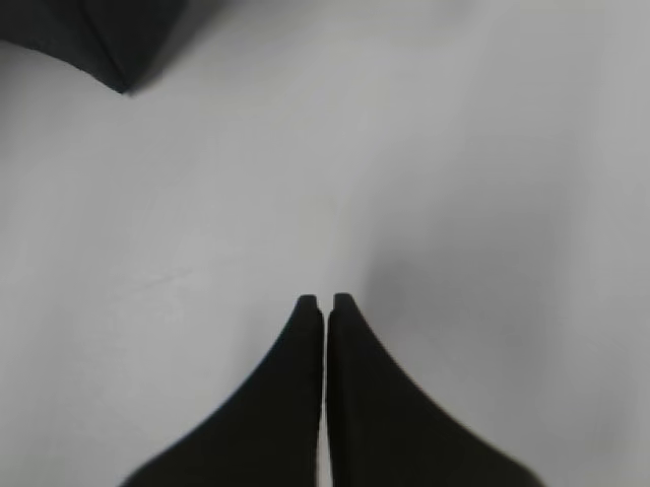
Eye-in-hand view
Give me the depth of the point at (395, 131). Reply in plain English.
In camera coordinates, the point at (395, 131) has a depth of 21.4 cm.
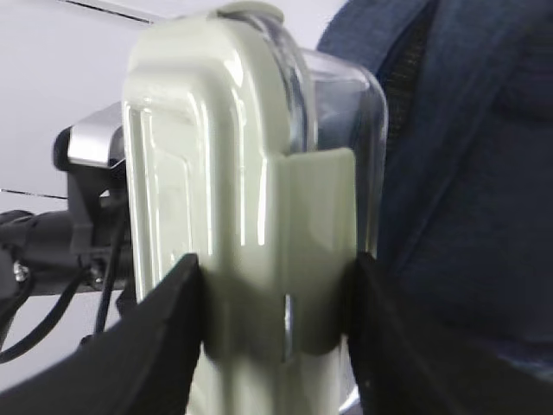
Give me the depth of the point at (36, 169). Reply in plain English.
In camera coordinates, the point at (36, 169) has a depth of 80.2 cm.
